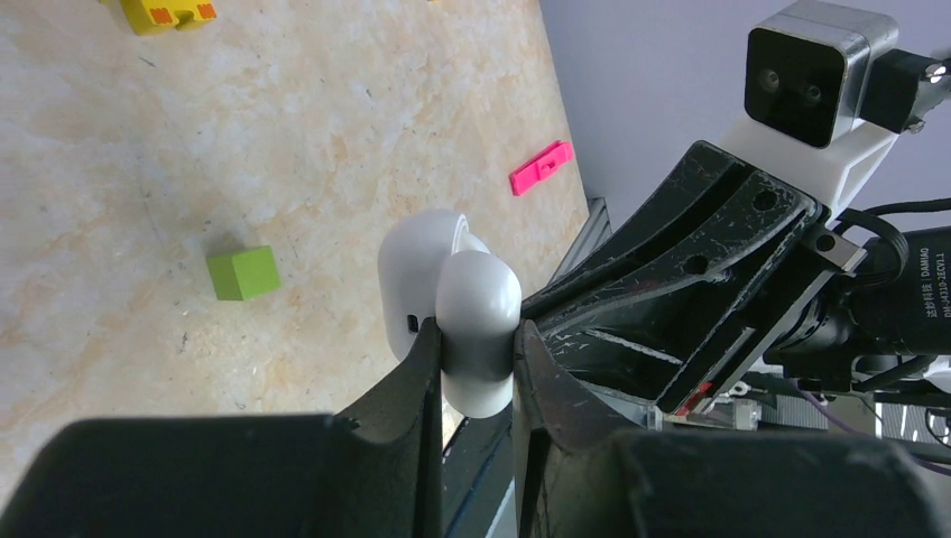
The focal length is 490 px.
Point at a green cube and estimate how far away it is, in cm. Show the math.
Position in the image: (246, 277)
Edges: (212, 281), (276, 269)
Apparent span = sqrt((276 - 212)**2 + (281 - 269)**2) = 65 px
Real span ~ 3.4 cm
Distance from the camera = focal length * real span / apparent span = 490 * 3.4 / 65 = 25.6 cm
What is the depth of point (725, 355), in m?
0.191
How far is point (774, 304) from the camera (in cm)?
18.9
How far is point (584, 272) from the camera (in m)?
0.186
